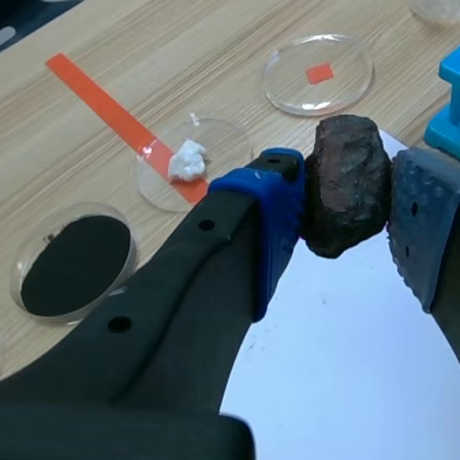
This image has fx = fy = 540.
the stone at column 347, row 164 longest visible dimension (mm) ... 33
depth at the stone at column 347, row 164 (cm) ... 12.0
